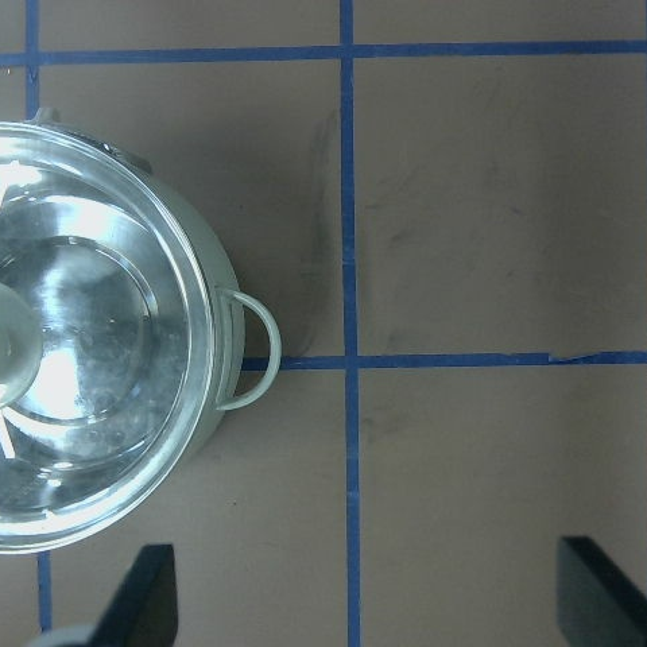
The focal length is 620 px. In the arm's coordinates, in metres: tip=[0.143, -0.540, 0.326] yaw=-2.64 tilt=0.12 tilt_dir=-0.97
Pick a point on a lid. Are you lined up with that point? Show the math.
Lid: pixel (24, 437)
Where the gripper would land: (337, 409)
Gap right in the picture ≈ -0.212 m
Gap up in the picture ≈ -0.007 m
Picture right, in the arm's axes = (cos(yaw), sin(yaw)) = (cos(-2.64), sin(-2.64)) = (-0.877, -0.481)
Picture up, in the arm's axes = (-sin(yaw), cos(yaw)) = (0.481, -0.877)
Move = gap right · picture right + gap up · picture up = -0.212 · (-0.877, -0.481) + (-0.007) · (0.481, -0.877) = (0.183, 0.108) m
New position = tip + move = (0.143, -0.540) + (0.183, 0.108) = (0.326, -0.432) m
Length of the move = √(0.183² + 0.108²) = 0.212 m
Lined up (within 0.02 m)? 0.212 ≥ 0.02, so no
